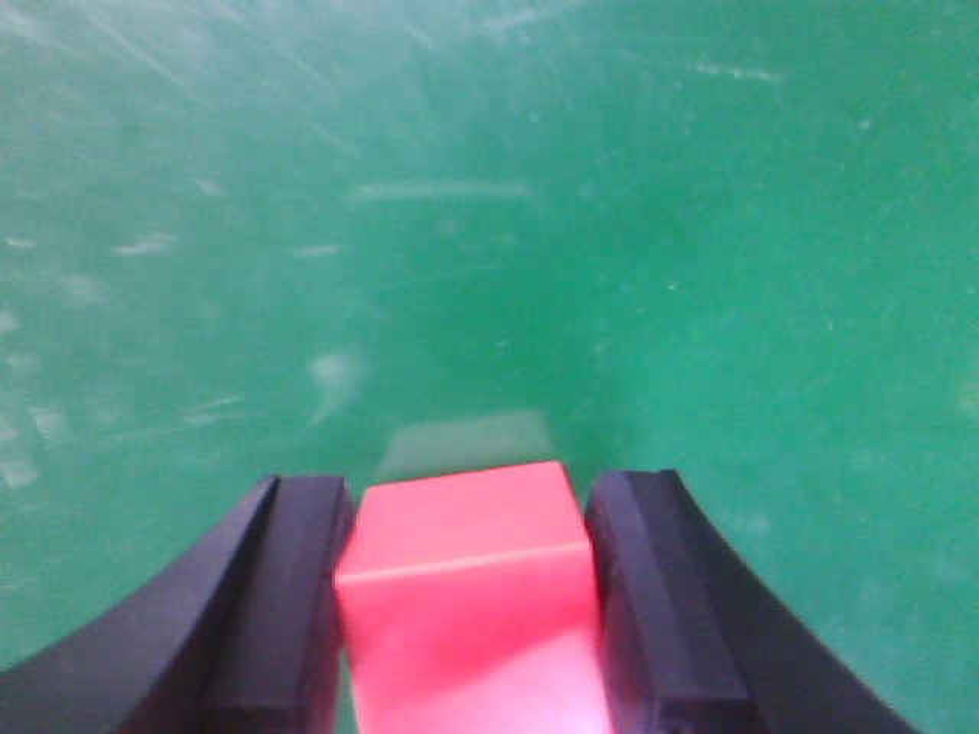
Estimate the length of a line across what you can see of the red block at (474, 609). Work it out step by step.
Actual span ≈ 3.4 cm
Opposite edges: (345, 626), (595, 595)
Span in the image = √((595 - 345)² + (626 - 595)²) = 252 px
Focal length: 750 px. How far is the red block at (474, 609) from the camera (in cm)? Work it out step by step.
Distance from the camera = focal length · actual span / span in the image = 750 · 3.4 / 252 = 10.1 cm
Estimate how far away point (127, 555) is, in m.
0.15
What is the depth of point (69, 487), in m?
0.15
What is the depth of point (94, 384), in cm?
14.8
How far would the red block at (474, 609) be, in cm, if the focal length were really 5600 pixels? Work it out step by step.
Distance from the camera = focal length · actual span / span in the image = 5600 · 3.4 / 252 = 75.6 cm
